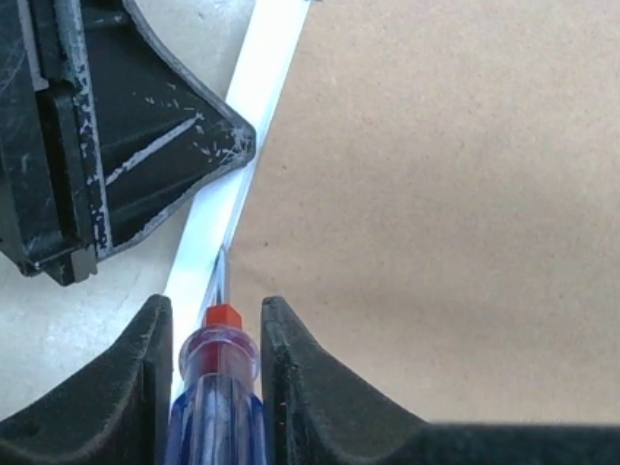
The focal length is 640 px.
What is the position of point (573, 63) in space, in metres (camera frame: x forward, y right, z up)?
(0.246, 0.095, 0.061)

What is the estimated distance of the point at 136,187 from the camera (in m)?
0.186

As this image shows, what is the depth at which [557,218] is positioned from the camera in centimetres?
25.1

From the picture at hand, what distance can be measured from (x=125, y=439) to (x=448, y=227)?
0.191 metres

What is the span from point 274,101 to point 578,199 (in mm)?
119

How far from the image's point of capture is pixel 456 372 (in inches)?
9.96

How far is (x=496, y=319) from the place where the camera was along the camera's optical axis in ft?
0.828

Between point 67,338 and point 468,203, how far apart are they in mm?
165

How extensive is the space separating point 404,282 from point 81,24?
0.155 m

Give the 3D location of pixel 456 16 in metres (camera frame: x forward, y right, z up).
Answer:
(0.241, 0.052, 0.078)

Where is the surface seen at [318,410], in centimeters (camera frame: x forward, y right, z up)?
(8.2, 0.1, -2.3)

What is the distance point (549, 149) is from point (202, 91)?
0.133 meters

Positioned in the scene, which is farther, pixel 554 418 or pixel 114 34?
pixel 554 418

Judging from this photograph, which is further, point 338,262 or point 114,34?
point 338,262

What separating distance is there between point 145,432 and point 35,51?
9.3 cm

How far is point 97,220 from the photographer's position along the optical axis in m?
0.161

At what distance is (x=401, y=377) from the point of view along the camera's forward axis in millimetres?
251

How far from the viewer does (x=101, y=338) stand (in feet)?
0.813

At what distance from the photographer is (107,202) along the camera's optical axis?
0.528 ft

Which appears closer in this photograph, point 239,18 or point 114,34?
point 114,34

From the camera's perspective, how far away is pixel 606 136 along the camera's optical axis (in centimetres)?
25.0
